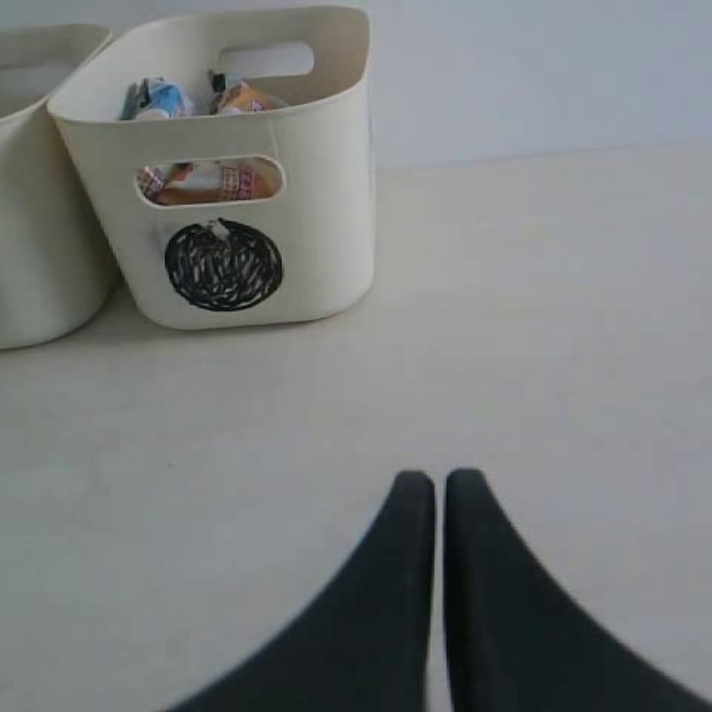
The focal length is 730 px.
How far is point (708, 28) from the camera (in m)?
0.63
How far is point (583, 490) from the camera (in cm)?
34.6
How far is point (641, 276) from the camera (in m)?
0.50
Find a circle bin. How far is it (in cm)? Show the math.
Location: (288, 255)
Endpoints: (82, 179), (370, 160)
Size in the image = sqrt((370 - 82)^2 + (179 - 160)^2) = 289 px
True size: about 16.2 cm
Distance = focal length * true size / size in the image = 730 * 16.2 / 289 = 40.9 cm
